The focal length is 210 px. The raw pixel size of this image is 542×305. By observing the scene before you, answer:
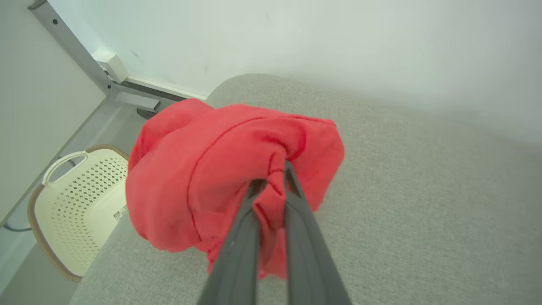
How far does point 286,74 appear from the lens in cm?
48.8

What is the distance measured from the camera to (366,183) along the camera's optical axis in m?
0.25

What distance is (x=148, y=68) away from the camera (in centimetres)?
62.5

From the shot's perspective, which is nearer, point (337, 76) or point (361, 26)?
point (361, 26)

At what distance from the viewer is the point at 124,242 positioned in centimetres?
21.3

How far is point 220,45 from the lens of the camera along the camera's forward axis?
481 mm

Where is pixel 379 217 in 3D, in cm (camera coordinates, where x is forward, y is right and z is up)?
(22.5, 12.0, -6.3)

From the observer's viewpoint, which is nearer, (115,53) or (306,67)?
(306,67)

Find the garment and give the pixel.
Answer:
(220, 169)

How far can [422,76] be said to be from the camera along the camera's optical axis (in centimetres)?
39.3

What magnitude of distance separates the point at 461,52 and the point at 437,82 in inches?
2.49

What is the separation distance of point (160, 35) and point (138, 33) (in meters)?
0.07

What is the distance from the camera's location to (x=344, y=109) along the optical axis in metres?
0.32

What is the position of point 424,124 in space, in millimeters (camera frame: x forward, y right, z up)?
(310, 235, 57)

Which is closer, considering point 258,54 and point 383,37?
point 383,37

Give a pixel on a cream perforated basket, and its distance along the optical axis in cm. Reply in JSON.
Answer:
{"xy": [80, 203], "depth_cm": 58.4}

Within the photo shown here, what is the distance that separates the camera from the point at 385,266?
0.20 metres

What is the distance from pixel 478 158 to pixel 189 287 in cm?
40.4

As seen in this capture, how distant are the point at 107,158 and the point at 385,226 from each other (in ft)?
2.23
